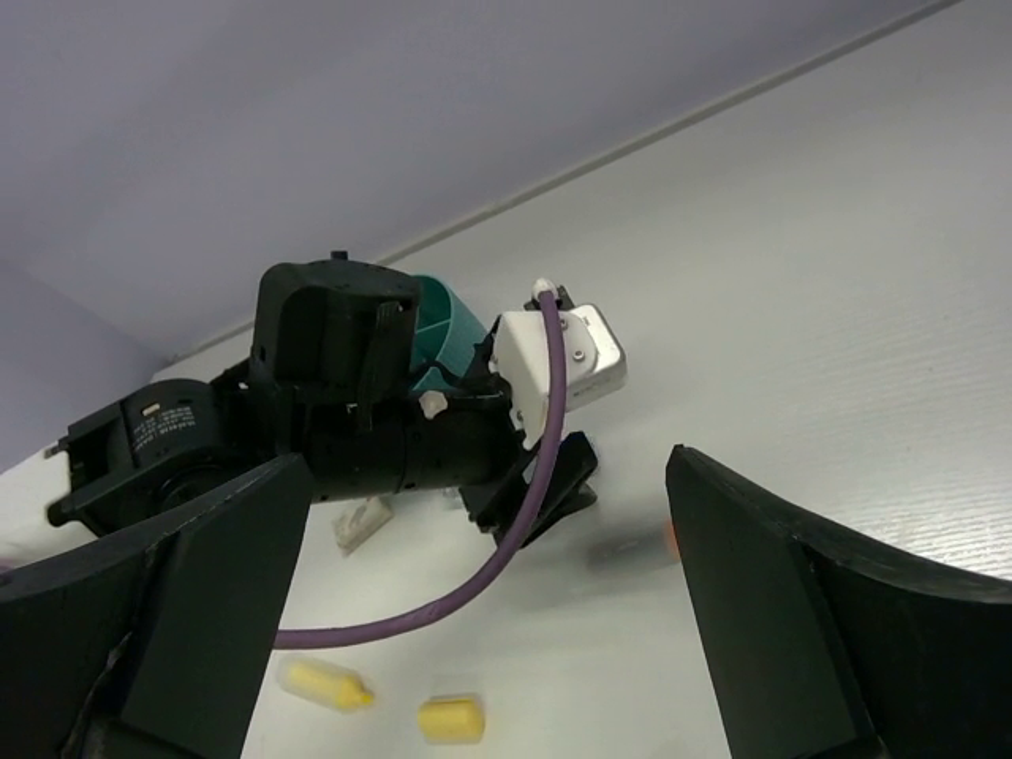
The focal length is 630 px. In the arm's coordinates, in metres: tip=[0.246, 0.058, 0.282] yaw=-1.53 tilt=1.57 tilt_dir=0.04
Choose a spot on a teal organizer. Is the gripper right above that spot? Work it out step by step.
Teal organizer: at (448, 331)
Spot straight below the gripper: (766, 698)
Error right in the image ≈ -0.148 m
Error up in the image ≈ 0.261 m
Image right, in the arm's axes = (cos(yaw), sin(yaw)) = (cos(-1.53), sin(-1.53)) = (0.041, -0.999)
Image up, in the arm's axes = (-sin(yaw), cos(yaw)) = (0.999, 0.041)
Move = error right × image right + error up × image up = -0.148 × (0.041, -0.999) + 0.261 × (0.999, 0.041) = (0.255, 0.159) m
Target = tip + move = (0.246, 0.058) + (0.255, 0.159) = (0.501, 0.217) m
Distance to move = √(0.255² + 0.159²) = 0.301 m
Lined up (within 0.02 m)? 0.301 ≥ 0.02, so no
